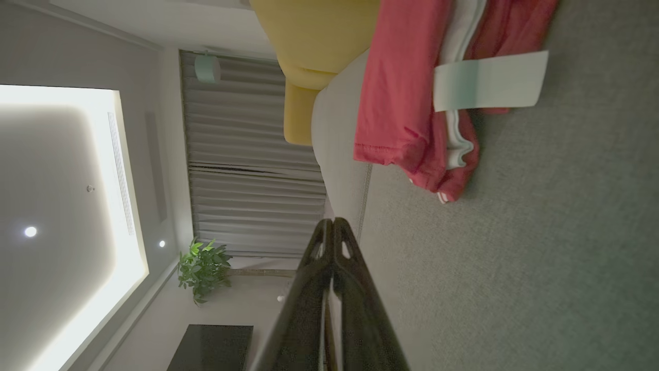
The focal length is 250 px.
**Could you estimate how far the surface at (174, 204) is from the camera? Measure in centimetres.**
Roughly 371.1 centimetres

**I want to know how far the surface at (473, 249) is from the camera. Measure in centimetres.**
Roughly 15.9 centimetres

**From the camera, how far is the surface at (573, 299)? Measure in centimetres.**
Roughly 10.2 centimetres

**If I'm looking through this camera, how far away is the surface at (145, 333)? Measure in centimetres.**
Roughly 268.1 centimetres

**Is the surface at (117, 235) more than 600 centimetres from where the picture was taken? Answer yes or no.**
No

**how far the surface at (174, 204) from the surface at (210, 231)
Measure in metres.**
Roughly 0.649 metres

